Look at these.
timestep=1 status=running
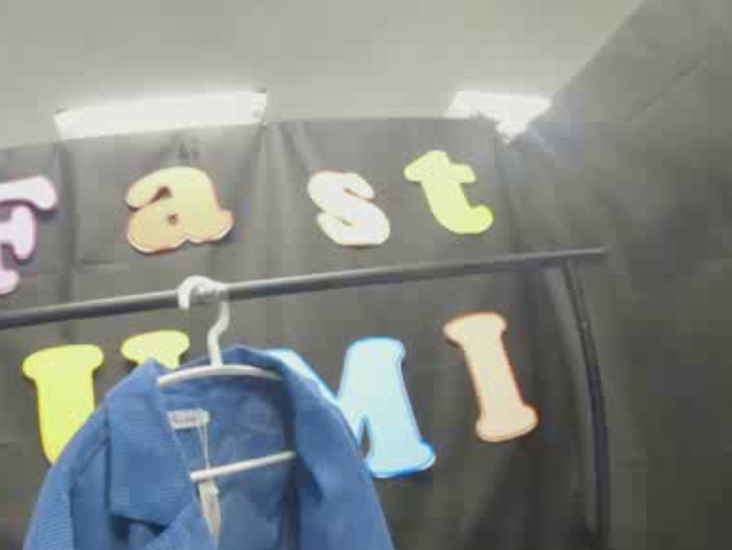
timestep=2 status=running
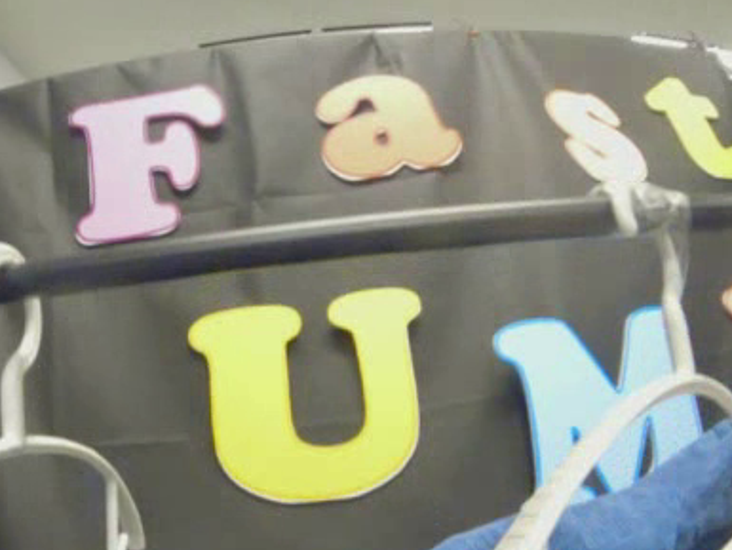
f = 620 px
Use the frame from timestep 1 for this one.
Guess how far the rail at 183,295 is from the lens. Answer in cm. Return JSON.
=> {"estimate_cm": 55.1}
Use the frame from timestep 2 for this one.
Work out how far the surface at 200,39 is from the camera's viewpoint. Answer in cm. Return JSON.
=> {"estimate_cm": 257.6}
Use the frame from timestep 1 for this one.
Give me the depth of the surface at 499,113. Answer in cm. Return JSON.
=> {"estimate_cm": 159.6}
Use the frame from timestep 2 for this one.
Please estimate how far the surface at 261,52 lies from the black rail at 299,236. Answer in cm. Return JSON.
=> {"estimate_cm": 102.3}
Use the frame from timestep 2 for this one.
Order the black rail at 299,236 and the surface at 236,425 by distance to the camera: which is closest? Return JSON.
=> {"estimate": "black rail at 299,236"}
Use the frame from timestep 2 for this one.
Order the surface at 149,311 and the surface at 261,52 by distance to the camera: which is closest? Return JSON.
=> {"estimate": "surface at 149,311"}
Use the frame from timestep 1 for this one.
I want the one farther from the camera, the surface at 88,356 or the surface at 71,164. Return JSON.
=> {"estimate": "surface at 71,164"}
